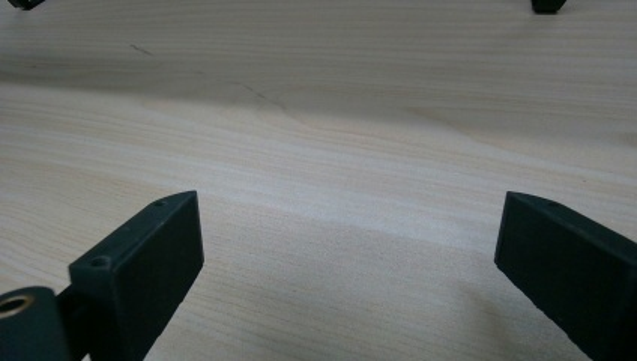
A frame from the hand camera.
1. Compute the depth of pixel (275, 208) in camera coordinates. (in cm)
19.5 centimetres.
2. Relative to the camera, is pixel (400, 97) nearer than pixel (178, 248)?
No.
3. Report the depth value at pixel (340, 178). (in cm)
19.9 centimetres.
4. I'm wondering how far pixel (275, 208) is from pixel (388, 319). (in cm)
8.7 centimetres.
